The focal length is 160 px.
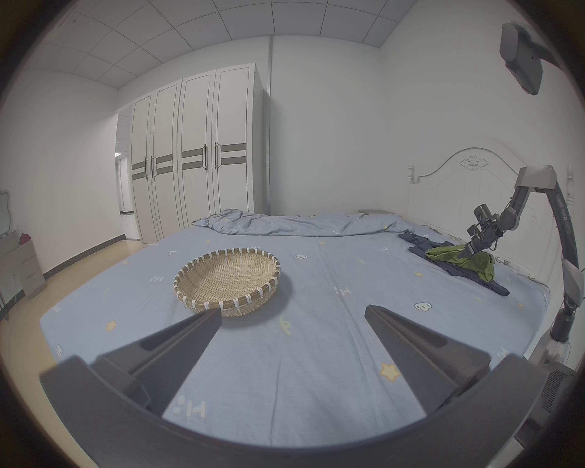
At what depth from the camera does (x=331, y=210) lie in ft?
6.29

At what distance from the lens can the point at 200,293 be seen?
0.36m

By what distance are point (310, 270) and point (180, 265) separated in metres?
0.50

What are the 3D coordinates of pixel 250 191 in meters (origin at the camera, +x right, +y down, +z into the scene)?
(-0.377, -0.384, 1.370)

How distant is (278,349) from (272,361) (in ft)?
0.09

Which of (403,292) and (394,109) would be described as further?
(394,109)

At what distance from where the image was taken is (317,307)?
1.176 feet

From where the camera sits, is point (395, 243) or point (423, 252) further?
point (395, 243)

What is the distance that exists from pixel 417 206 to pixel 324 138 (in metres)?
1.27

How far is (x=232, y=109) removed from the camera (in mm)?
1143

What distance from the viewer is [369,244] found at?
2.522 feet

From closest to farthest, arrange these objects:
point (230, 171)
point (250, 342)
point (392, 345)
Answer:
1. point (392, 345)
2. point (250, 342)
3. point (230, 171)

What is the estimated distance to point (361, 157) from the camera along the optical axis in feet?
5.71

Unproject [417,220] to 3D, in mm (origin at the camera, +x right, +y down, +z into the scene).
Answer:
(1158, -126, 1226)

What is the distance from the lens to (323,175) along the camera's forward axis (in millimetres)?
1811

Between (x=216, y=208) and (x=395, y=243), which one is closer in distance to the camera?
(x=395, y=243)

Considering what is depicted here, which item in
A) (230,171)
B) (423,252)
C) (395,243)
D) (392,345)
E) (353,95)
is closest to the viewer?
(392,345)

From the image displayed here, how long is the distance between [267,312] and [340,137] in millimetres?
1989

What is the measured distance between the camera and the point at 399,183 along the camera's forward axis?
4.967 feet

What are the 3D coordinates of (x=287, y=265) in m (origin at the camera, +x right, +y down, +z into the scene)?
(-0.020, 0.114, 0.557)

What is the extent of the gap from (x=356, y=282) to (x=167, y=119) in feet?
6.79

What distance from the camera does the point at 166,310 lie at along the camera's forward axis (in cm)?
30.4

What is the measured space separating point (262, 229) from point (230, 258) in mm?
435
